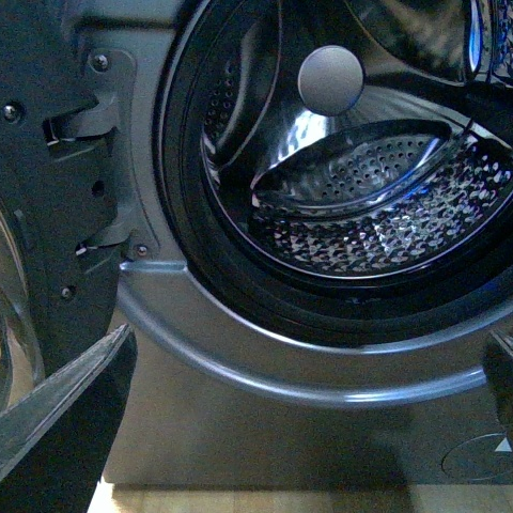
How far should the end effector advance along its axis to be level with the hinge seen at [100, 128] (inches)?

8.6 in

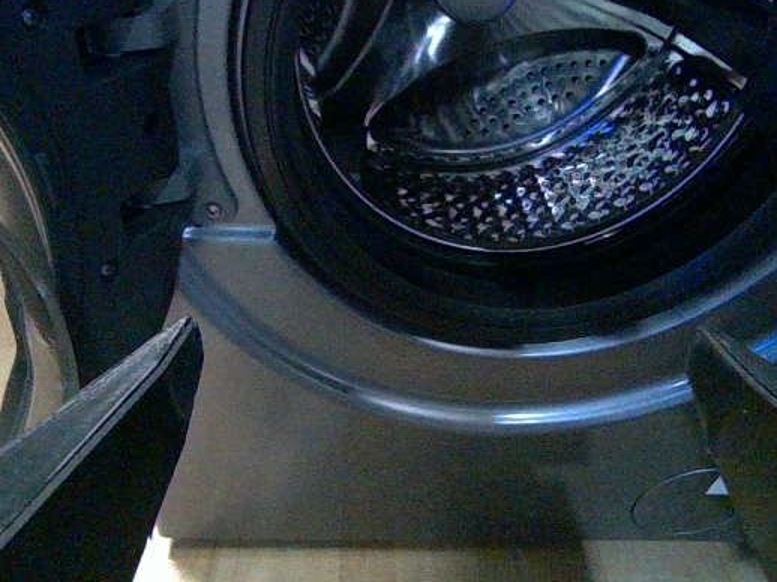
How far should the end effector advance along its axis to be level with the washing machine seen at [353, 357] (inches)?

10.3 in

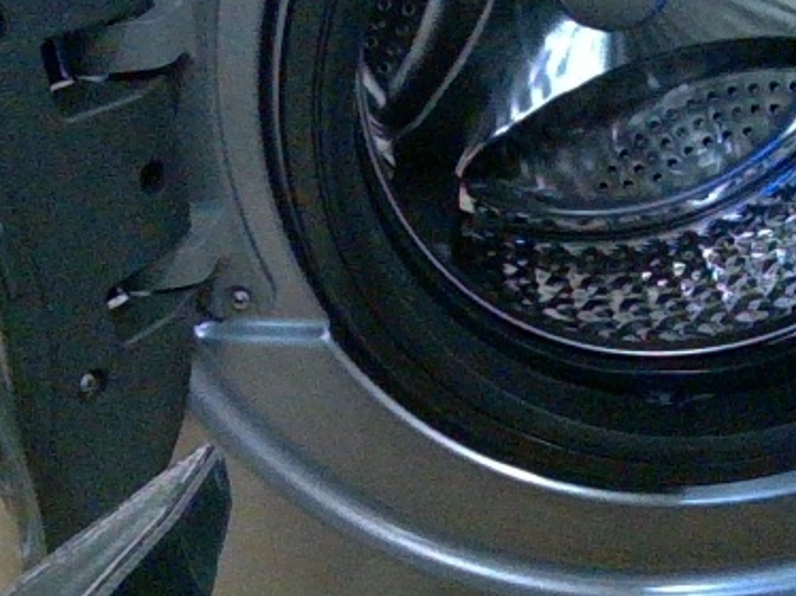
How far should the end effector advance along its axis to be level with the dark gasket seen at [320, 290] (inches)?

10.1 in

